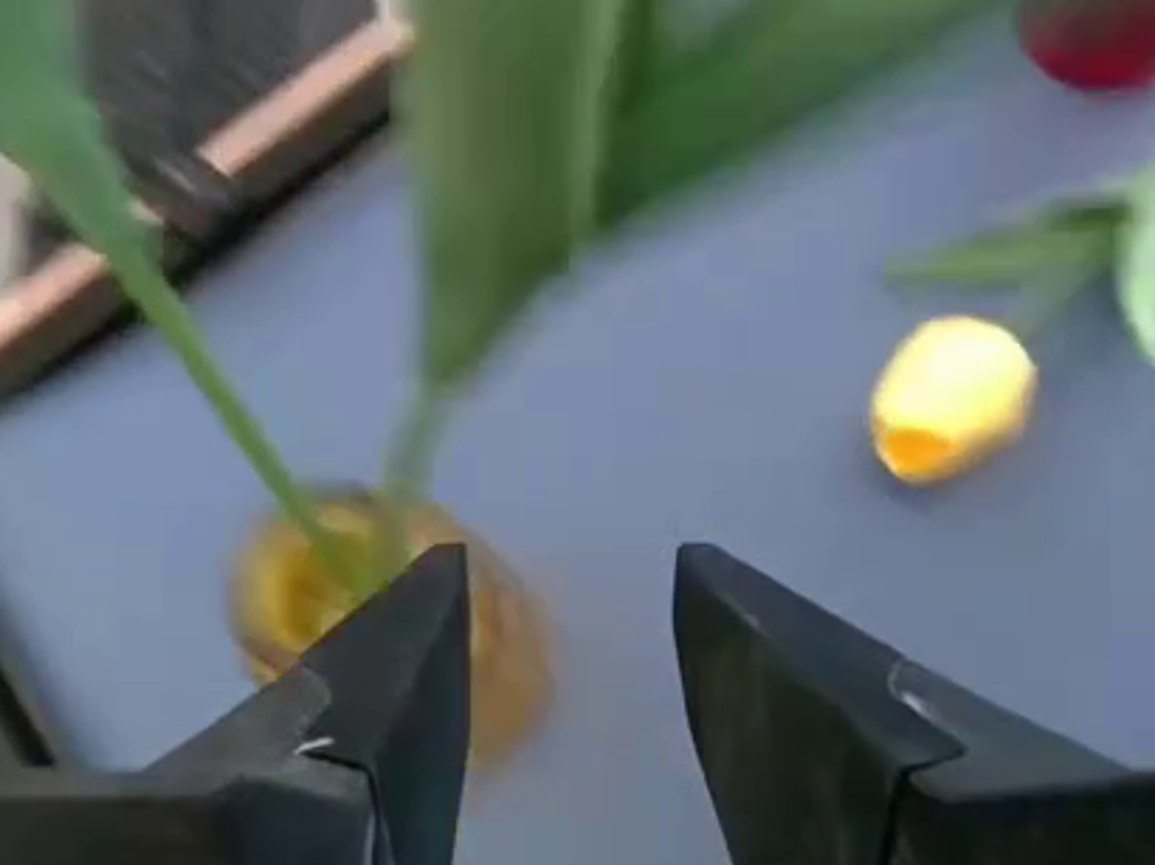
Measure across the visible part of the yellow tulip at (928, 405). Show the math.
True size ≈ 4.7 cm
Opposite edges: (875, 440), (1022, 346)
Size in pixels = √((1022 - 875)² + (440 - 346)²) = 174 px
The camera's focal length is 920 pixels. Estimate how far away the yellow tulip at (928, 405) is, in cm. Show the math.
Depth = focal length · true size / size in pixels = 920 · 4.7 / 174 = 24.9 cm
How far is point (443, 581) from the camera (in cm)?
9.4
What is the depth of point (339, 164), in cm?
33.1
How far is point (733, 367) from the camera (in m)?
0.29
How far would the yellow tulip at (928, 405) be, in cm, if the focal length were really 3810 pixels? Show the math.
Depth = focal length · true size / size in pixels = 3810 · 4.7 / 174 = 102.9 cm
